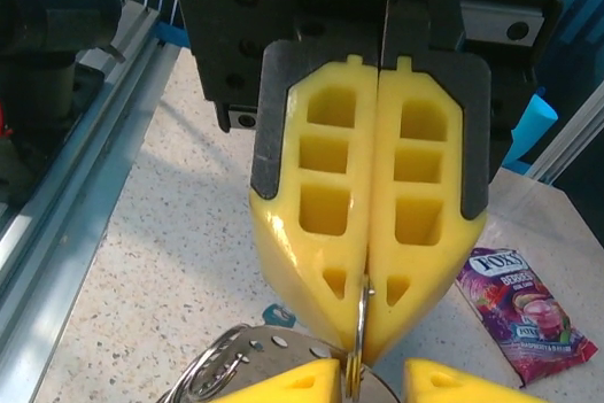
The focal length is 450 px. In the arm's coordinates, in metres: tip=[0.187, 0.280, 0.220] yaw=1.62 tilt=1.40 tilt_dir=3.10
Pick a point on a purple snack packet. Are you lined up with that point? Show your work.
Purple snack packet: at (527, 316)
Where the gripper would land if lowered vertically: (372, 381)
Error right in the picture: about 0.269 m
Error up in the picture: about 0.247 m
Picture right, in the arm's axes = (cos(yaw), sin(yaw)) = (cos(1.62), sin(1.62)) = (-0.049, 0.999)
Picture up, in the arm's axes = (-sin(yaw), cos(yaw)) = (-0.999, -0.049)
Move = error right * picture right + error up * picture up = 0.269 * (-0.049, 0.999) + 0.247 * (-0.999, -0.049) = (-0.260, 0.257) m
Target = tip + move = (0.187, 0.280) + (-0.260, 0.257) = (-0.073, 0.537) m
Distance to move = sqrt((-0.260)^2 + 0.257^2) = 0.366 m
Lined up (within 0.02 m)? 0.366 >= 0.02, so no
